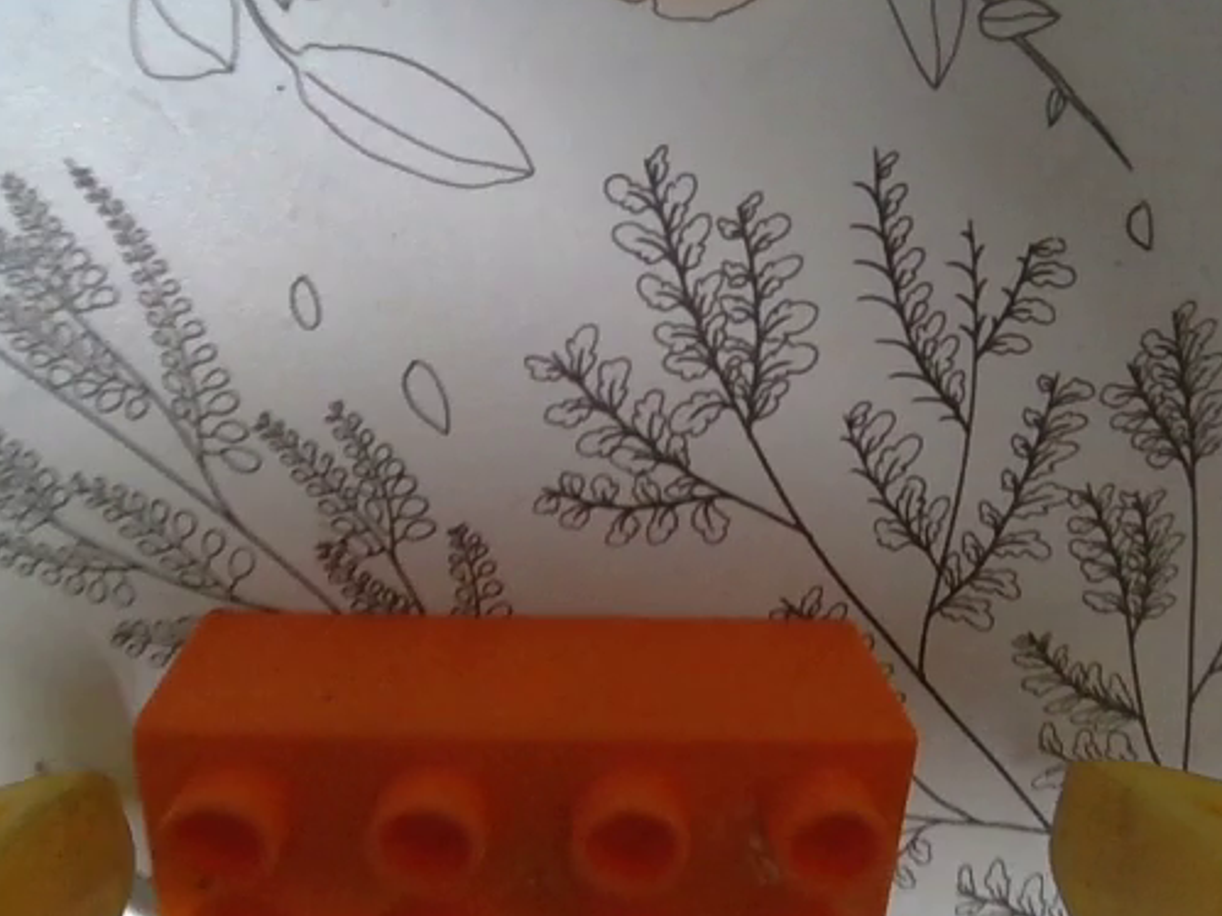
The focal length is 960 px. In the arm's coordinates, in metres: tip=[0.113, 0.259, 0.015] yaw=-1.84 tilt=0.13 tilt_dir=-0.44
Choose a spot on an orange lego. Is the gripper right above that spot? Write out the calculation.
Orange lego: pixel (525, 816)
Spot straight below the gripper: (592, 811)
Offset right in the image ≈ -0.006 m
Offset up in the image ≈ 0.009 m
Image right, in the arm's axes = (cos(yaw), sin(yaw)) = (cos(-1.84), sin(-1.84)) = (-0.266, -0.964)
Image up, in the arm's axes = (-sin(yaw), cos(yaw)) = (0.964, -0.266)
Move = offset right * image right + offset up * image up = -0.006 * (-0.266, -0.964) + 0.009 * (0.964, -0.266) = (0.010, 0.003) m
New position = tip + move = (0.113, 0.259) + (0.010, 0.003) = (0.123, 0.262) m
Length of the move = sqrt(0.010^2 + 0.003^2) = 0.010 m
Lined up (within 0.02 m)? 0.010 < 0.02, so yes
